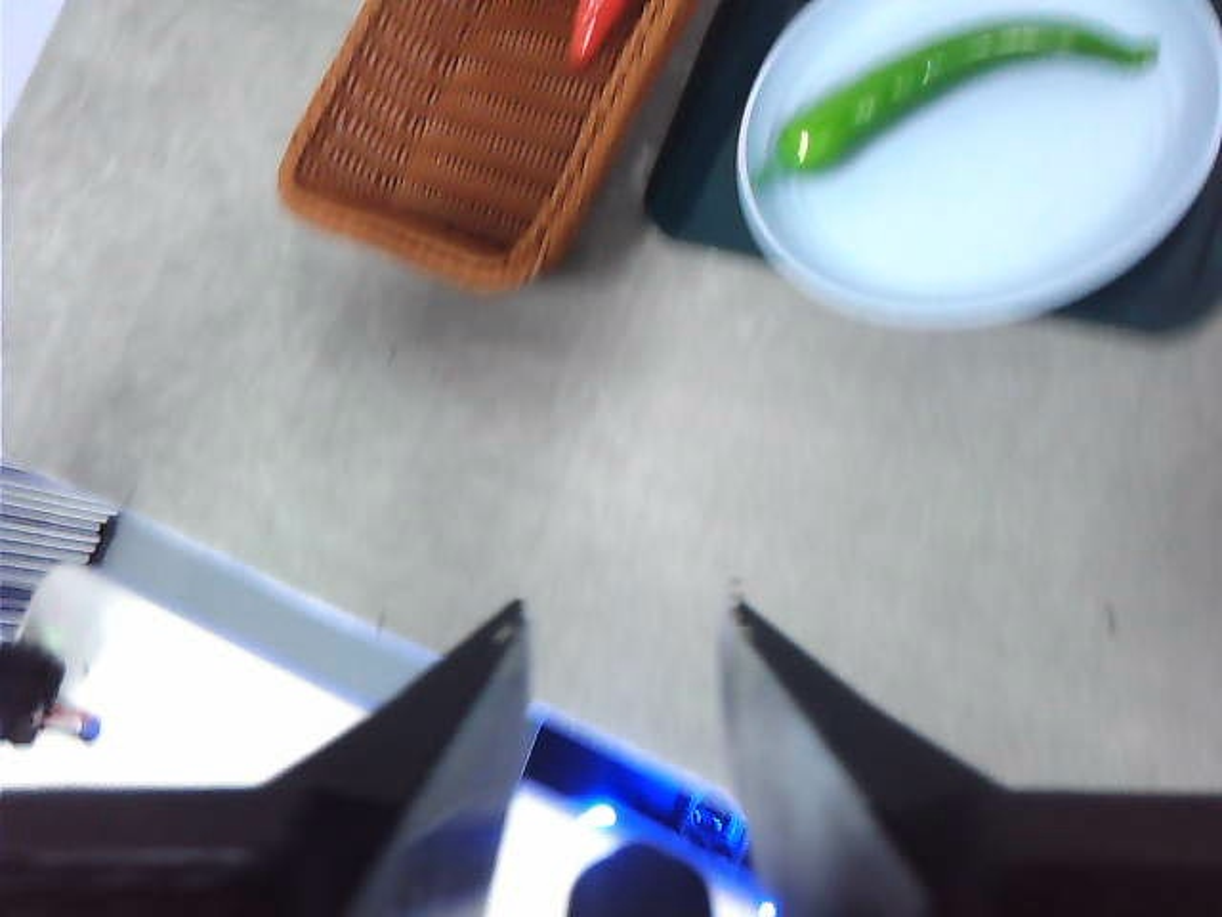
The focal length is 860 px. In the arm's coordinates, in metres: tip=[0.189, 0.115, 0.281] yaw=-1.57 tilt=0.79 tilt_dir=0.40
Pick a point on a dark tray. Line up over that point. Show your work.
Dark tray: pixel (1173, 287)
Where the gripper would land: (857, 730)
Offset right in the picture ≈ 0.143 m
Offset up in the picture ≈ 0.172 m
Picture right, in the arm's axes = (cos(yaw), sin(yaw)) = (cos(-1.57), sin(-1.57)) = (0.001, -1.000)
Picture up, in the arm's axes = (-sin(yaw), cos(yaw)) = (1.000, 0.001)
Move = offset right · picture right + offset up · picture up = 0.143 · (0.001, -1.000) + 0.172 · (1.000, 0.001) = (0.172, -0.143) m
Goal = tip + move = (0.189, 0.115) + (0.172, -0.143) = (0.361, -0.028) m
Length of the move = √(0.172² + (-0.143)²) = 0.224 m
Lined up before moving (within 0.02 m)? 0.224 ≥ 0.02, so no
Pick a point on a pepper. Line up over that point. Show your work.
Pepper: pixel (846, 119)
Where the gripper would land: (857, 730)
Offset right in the picture ≈ 0.023 m
Offset up in the picture ≈ 0.265 m
Picture right, in the arm's axes = (cos(yaw), sin(yaw)) = (cos(-1.57), sin(-1.57)) = (0.001, -1.000)
Picture up, in the arm's axes = (-sin(yaw), cos(yaw)) = (1.000, 0.001)
Move = offset right · picture right + offset up · picture up = 0.023 · (0.001, -1.000) + 0.265 · (1.000, 0.001) = (0.265, -0.023) m
Goal = tip + move = (0.189, 0.115) + (0.265, -0.023) = (0.454, 0.092) m
Length of the move = √(0.265² + (-0.023)²) = 0.266 m
Lined up before moving (within 0.02 m)? 0.266 ≥ 0.02, so no
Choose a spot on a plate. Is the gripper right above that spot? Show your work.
Plate: pixel (1033, 182)
Where the gripper would land: (857, 730)
Offset right in the picture ≈ 0.098 m
Offset up in the picture ≈ 0.231 m
Picture right, in the arm's axes = (cos(yaw), sin(yaw)) = (cos(-1.57), sin(-1.57)) = (0.001, -1.000)
Picture up, in the arm's axes = (-sin(yaw), cos(yaw)) = (1.000, 0.001)
Move = offset right · picture right + offset up · picture up = 0.098 · (0.001, -1.000) + 0.231 · (1.000, 0.001) = (0.231, -0.098) m
Goal = tip + move = (0.189, 0.115) + (0.231, -0.098) = (0.420, 0.017) m
Length of the move = √(0.231² + (-0.098)²) = 0.251 m
Lined up (within 0.02 m)? 0.251 ≥ 0.02, so no
